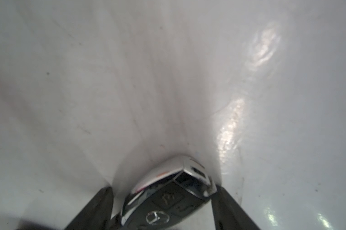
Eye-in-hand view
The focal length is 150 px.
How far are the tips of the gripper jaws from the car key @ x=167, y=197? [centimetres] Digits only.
2.4
